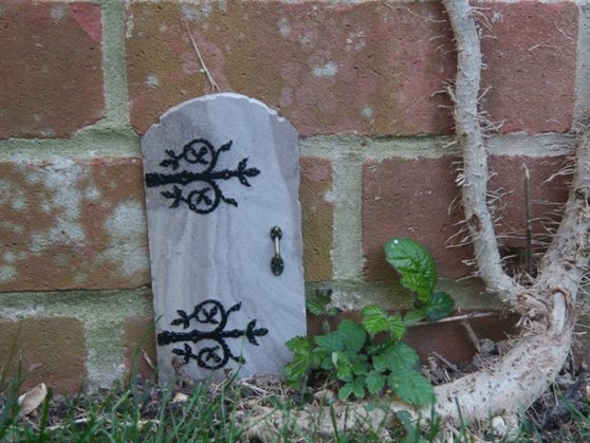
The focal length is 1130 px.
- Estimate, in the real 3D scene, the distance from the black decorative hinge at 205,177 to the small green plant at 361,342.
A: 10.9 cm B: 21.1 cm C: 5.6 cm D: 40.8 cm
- A: 10.9 cm
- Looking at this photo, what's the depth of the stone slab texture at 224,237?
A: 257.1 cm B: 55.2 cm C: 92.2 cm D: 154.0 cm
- B: 55.2 cm
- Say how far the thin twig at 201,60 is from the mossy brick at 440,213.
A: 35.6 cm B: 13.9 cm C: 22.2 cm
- B: 13.9 cm
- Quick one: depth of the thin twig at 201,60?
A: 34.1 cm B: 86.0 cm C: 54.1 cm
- C: 54.1 cm
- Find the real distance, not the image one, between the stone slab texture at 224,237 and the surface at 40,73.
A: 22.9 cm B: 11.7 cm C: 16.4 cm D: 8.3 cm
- B: 11.7 cm
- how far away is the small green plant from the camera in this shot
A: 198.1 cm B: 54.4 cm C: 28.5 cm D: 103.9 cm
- B: 54.4 cm
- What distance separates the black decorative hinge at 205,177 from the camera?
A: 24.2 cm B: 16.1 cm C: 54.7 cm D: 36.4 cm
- C: 54.7 cm
